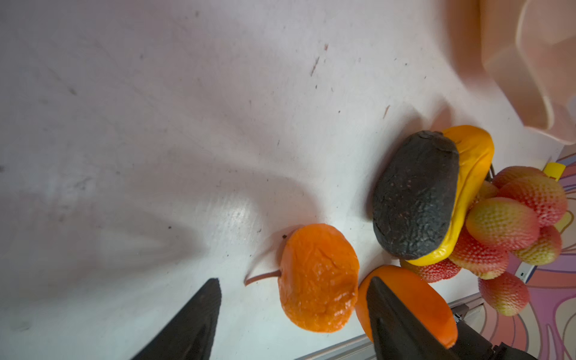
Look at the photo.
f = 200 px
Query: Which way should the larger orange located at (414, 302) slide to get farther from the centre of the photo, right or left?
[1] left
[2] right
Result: [2] right
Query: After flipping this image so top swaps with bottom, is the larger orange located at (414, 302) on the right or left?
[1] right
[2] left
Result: [1] right
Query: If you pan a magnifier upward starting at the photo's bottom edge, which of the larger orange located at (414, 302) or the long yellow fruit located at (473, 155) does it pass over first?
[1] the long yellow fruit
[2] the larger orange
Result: [2] the larger orange
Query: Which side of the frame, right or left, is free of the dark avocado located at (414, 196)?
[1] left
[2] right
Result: [1] left
